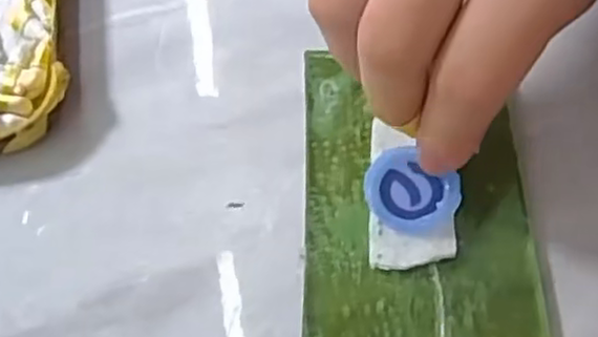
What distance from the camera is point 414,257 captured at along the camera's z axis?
211 mm

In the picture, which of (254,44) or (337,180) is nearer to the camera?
(337,180)

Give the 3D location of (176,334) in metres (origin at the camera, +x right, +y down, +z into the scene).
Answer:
(-0.036, 0.049, 0.215)

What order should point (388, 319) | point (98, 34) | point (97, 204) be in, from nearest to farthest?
point (388, 319) < point (97, 204) < point (98, 34)

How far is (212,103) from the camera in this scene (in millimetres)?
246

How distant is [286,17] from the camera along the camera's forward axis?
0.26 meters

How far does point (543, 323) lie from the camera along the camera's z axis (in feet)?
0.67

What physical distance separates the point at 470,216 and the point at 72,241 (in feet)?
0.40

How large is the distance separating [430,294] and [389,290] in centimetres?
1.2

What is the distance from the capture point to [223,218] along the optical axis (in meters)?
0.23

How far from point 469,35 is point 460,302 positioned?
0.08 m

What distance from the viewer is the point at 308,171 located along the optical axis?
228mm

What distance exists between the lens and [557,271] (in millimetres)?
213

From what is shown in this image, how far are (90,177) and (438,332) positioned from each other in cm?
11.9

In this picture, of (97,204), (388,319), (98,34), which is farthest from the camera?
(98,34)

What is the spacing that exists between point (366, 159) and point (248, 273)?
2.00 inches

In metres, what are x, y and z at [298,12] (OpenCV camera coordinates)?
(0.000, -0.055, 0.257)

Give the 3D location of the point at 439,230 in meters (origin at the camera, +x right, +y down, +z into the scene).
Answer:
(0.041, 0.018, 0.212)

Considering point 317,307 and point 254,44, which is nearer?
point 317,307

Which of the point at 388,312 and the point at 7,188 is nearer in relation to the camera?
the point at 388,312

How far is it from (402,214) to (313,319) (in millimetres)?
40

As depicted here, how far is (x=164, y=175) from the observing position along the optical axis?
0.774 feet

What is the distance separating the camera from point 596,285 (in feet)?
0.69
